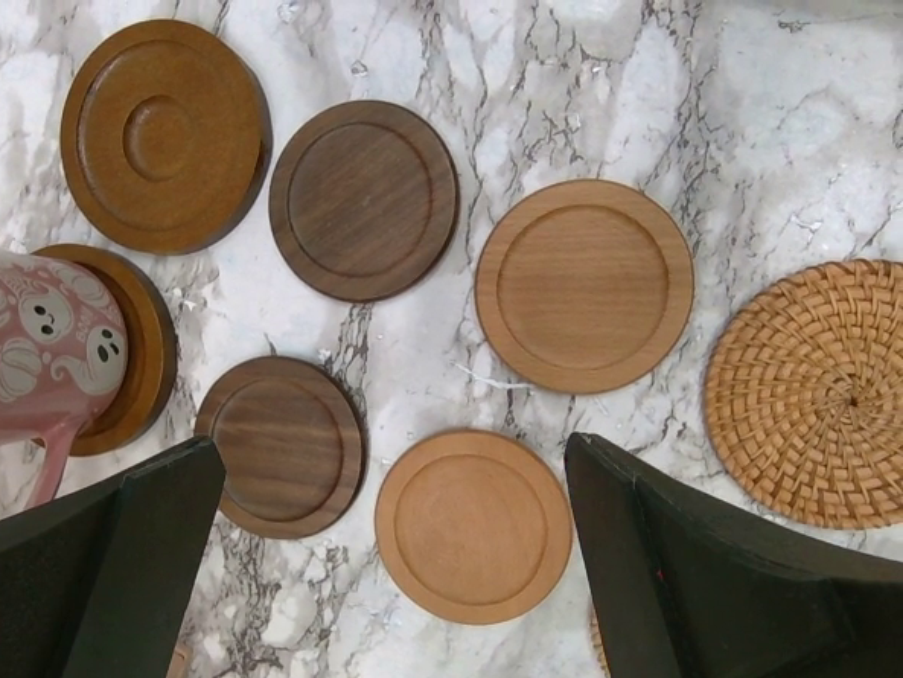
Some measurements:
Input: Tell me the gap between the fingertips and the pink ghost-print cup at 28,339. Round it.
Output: 0.17 m.
